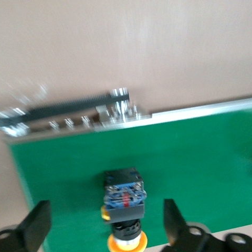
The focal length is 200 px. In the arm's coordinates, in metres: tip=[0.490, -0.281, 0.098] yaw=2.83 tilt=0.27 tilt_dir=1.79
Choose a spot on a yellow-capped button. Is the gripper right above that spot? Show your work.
Yellow-capped button: pixel (124, 205)
Where the gripper would land: (106, 192)
Offset right in the picture ≈ 0.016 m
Offset up in the picture ≈ -0.013 m
Picture right, in the arm's axes = (cos(yaw), sin(yaw)) = (cos(2.83), sin(2.83)) = (-0.952, 0.307)
Picture up, in the arm's axes = (-sin(yaw), cos(yaw)) = (-0.307, -0.952)
Move = offset right × picture right + offset up × picture up = 0.016 × (-0.952, 0.307) + (-0.013) × (-0.307, -0.952) = (-0.011, 0.017) m
Goal = tip + move = (0.490, -0.281) + (-0.011, 0.017) = (0.479, -0.264) m
Distance to move = √((-0.011)² + 0.017²) = 0.02025 m
Lined up (within 0.02 m)? 0.02025 ≥ 0.02, so no
